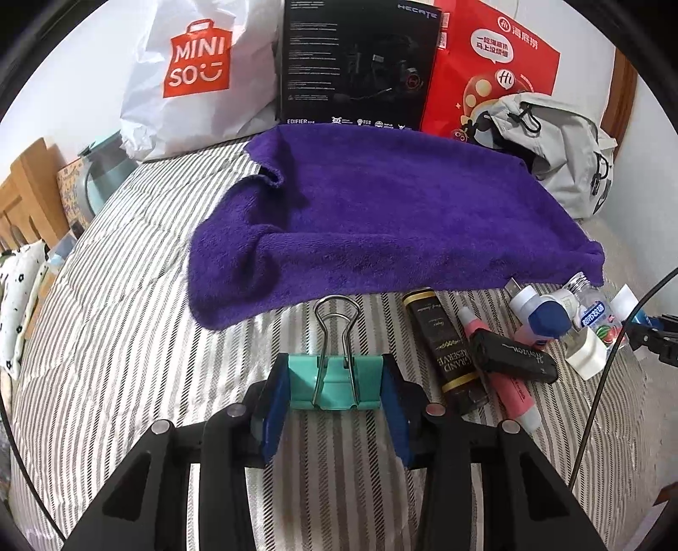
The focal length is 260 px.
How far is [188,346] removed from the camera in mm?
129

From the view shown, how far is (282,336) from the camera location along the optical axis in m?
0.138

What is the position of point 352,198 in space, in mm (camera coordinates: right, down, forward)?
(15, -82, 212)

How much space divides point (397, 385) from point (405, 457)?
0.028m

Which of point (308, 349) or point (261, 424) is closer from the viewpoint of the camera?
point (261, 424)

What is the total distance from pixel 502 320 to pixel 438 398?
7.8 centimetres

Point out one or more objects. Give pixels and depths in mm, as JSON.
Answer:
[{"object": "teal binder clip", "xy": [335, 384], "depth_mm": 107}, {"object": "striped bed", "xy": [127, 339], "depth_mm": 126}, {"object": "purple towel", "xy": [382, 212], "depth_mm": 202}, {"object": "dark tube", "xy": [445, 343], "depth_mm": 130}, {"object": "pink pen", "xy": [509, 382], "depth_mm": 115}]

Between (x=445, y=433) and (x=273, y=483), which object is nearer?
(x=445, y=433)

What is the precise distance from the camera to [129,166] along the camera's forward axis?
273mm

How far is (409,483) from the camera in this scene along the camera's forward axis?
0.307ft

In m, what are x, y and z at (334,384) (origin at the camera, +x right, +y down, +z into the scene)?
(0.000, 0.039, 0.107)

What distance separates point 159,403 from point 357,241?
0.454ft

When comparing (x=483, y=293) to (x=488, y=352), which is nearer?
(x=488, y=352)

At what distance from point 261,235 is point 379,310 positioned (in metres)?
0.079

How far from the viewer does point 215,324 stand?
0.436ft

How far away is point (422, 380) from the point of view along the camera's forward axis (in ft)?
0.416

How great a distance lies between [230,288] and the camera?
0.124 meters

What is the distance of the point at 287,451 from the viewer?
0.335ft
